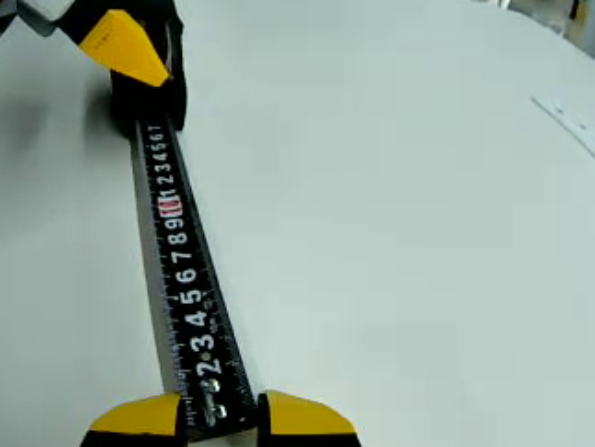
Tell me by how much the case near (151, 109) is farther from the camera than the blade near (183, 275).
68 mm
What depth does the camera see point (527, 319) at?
174 mm
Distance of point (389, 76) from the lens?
333 mm
